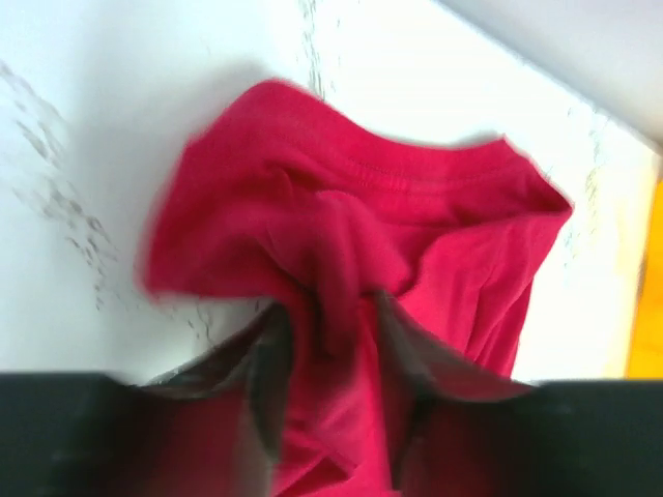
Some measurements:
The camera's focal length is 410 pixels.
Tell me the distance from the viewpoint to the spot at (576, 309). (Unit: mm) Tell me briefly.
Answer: The spot at (576, 309) sits 325 mm from the camera.
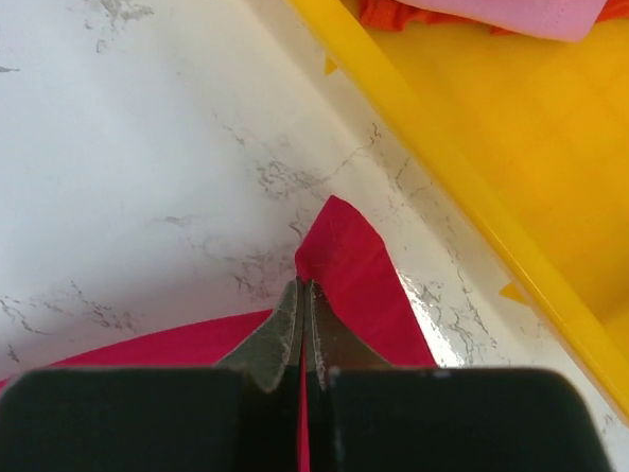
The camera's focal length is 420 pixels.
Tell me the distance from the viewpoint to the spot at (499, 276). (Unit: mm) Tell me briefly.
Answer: The spot at (499, 276) sits 193 mm from the camera.
